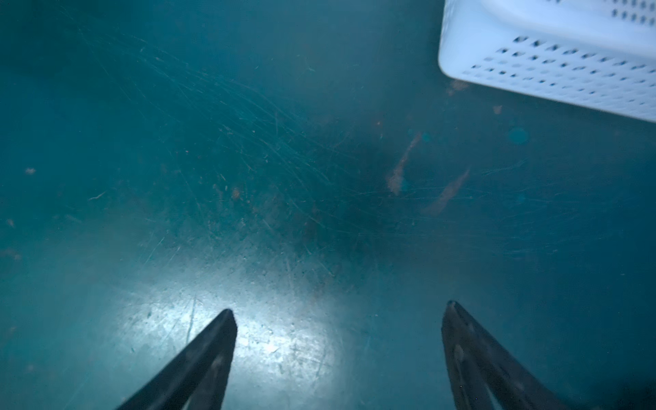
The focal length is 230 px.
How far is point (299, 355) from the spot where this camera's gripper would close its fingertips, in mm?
111

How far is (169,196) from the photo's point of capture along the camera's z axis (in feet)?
0.611

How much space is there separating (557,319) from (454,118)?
18.1 centimetres

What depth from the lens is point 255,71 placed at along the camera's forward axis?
0.200 meters

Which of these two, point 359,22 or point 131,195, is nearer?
point 131,195

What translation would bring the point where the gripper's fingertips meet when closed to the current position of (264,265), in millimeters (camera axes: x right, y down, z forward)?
(-50, 4, 90)

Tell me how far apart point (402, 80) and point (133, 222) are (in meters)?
0.251

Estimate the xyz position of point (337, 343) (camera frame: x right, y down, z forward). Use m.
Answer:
(0.007, 0.111, 0.182)

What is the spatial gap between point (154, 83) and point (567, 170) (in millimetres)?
369

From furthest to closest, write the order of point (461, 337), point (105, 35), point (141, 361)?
1. point (105, 35)
2. point (141, 361)
3. point (461, 337)

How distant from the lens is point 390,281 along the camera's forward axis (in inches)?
7.43

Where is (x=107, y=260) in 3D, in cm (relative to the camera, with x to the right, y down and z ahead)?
(-17.2, 4.9, 17.9)

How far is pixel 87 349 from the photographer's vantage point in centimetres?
17.2

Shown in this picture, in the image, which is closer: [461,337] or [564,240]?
[461,337]

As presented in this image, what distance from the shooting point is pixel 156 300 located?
17.8 cm

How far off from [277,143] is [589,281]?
0.949 feet

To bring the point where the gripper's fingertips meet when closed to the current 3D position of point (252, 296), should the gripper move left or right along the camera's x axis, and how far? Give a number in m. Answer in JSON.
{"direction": "left", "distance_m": 0.059}

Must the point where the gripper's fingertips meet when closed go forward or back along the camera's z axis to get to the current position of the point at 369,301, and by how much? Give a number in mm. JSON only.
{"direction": "forward", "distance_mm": 92}

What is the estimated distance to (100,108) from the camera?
0.624ft

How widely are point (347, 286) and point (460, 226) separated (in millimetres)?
106

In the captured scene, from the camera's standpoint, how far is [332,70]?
204 mm

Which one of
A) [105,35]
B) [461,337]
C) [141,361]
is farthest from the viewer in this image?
[105,35]

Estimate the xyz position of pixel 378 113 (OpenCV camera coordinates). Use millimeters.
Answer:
(44, -66, 202)

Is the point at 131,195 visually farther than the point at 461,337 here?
Yes

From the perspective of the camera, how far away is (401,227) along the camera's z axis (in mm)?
194

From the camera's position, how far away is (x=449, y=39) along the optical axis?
175 millimetres

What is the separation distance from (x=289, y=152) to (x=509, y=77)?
0.187 meters
